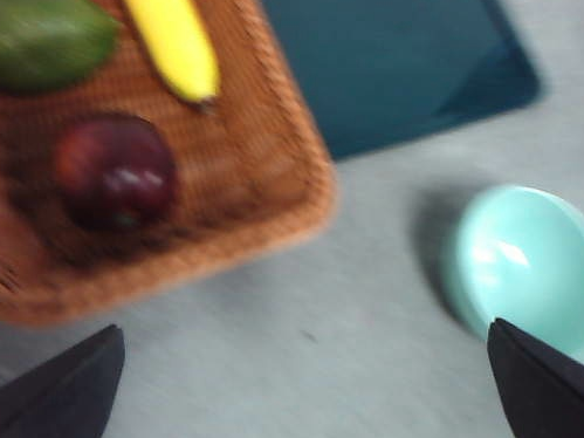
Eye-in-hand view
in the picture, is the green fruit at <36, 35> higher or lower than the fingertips Higher
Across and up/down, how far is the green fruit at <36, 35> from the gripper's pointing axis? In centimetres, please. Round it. left: 15 and up: 6
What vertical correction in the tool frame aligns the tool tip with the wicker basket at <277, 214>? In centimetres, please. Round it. down: 4
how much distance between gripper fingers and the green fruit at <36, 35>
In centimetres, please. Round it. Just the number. 25
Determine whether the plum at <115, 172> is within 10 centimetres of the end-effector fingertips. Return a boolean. False
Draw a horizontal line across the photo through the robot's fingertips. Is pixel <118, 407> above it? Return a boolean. False
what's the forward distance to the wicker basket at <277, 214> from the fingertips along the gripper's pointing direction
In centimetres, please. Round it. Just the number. 18
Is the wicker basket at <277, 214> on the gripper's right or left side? left
